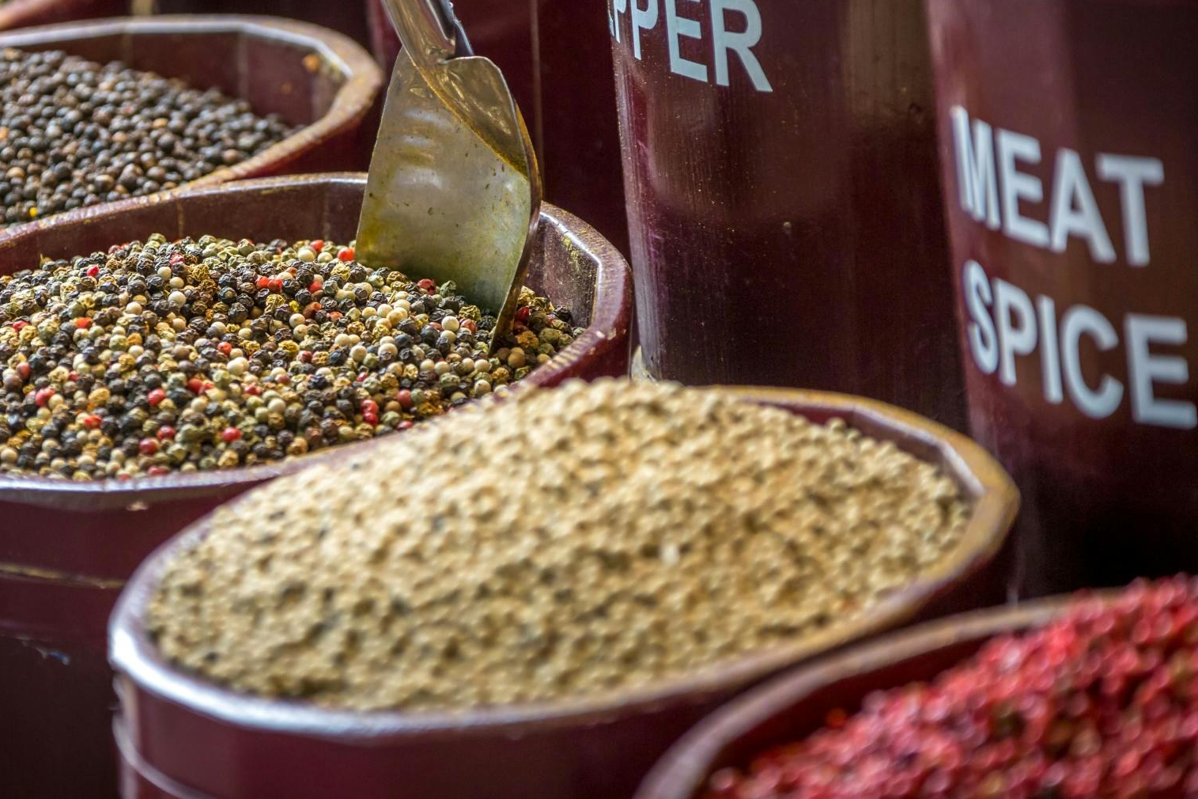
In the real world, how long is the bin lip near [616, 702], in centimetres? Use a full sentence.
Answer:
The span of the bin lip near [616, 702] along its longest direction is 23 cm.
